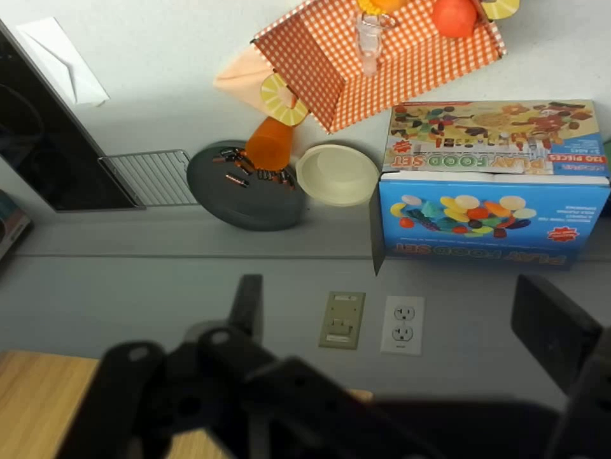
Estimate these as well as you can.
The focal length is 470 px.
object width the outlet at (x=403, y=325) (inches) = 2.7
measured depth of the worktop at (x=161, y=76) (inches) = 33.5
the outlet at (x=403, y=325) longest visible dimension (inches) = 4.2
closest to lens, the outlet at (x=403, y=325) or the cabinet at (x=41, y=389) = cabinet
